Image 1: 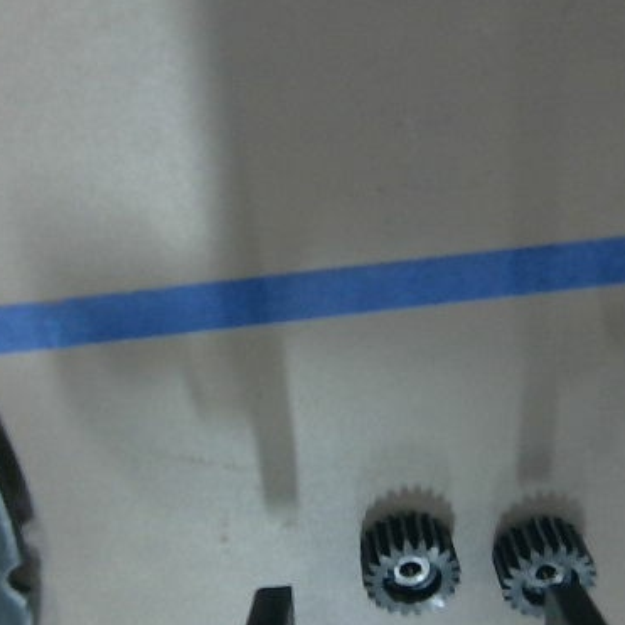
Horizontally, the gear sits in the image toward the right.
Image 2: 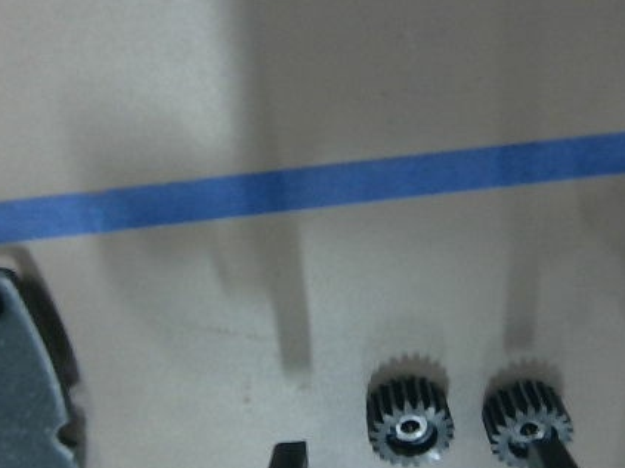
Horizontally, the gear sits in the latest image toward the right.
